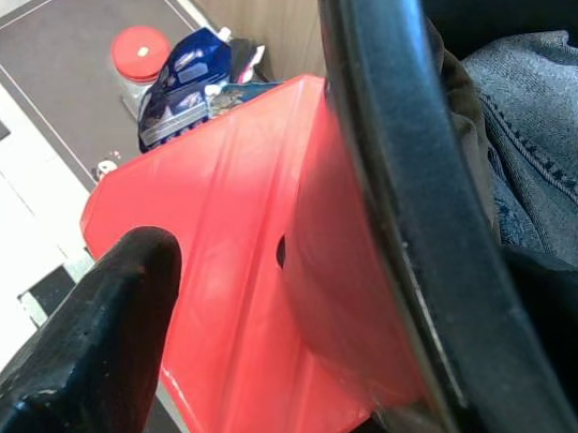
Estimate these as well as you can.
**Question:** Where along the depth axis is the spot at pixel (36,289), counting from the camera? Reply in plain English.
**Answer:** Estimated at 727 mm.

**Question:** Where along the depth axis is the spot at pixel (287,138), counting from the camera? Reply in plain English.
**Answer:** Estimated at 364 mm.

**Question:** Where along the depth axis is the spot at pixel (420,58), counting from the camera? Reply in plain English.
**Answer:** Estimated at 62 mm.

